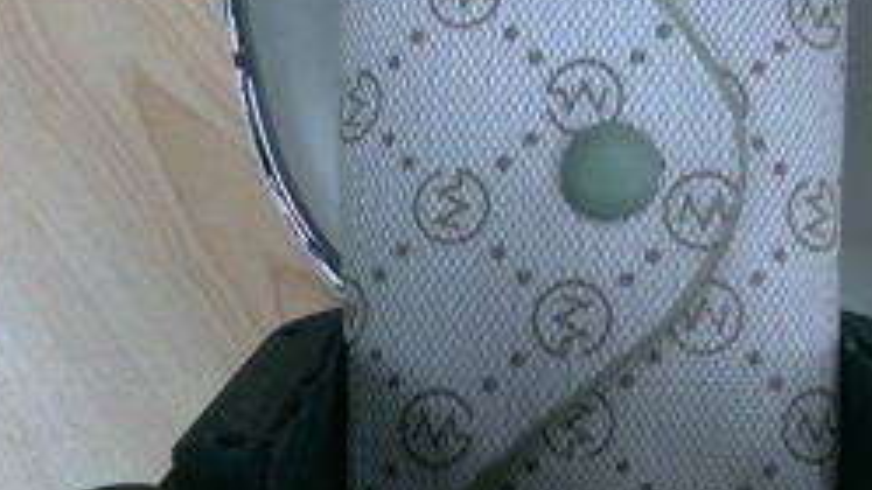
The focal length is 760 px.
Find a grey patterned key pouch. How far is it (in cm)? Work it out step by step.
Location: (597, 33)
Edge pixels: (348, 231), (835, 231)
Size in the image = 835 − 348 = 487 px
Real size ≈ 4.9 cm
Distance from the camera = focal length × real size / size in the image = 760 × 4.9 / 487 = 7.6 cm
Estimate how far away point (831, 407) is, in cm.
8.0
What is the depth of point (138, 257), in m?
0.194
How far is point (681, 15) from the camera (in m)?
0.074
